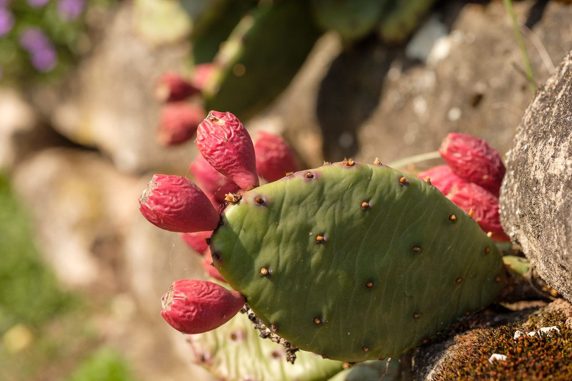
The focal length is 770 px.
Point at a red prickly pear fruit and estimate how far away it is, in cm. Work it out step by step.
Location: (199, 305)
Endpoints: (161, 308), (243, 303)
Size in pixels = √((243 - 161)² + (308 - 303)²) = 82 px
Actual size ≈ 3.3 cm
Distance from the camera = focal length × actual size / size in pixels = 770 × 3.3 / 82 = 31.0 cm
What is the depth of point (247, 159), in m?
0.321
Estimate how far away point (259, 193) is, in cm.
31.4
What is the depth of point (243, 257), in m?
0.316
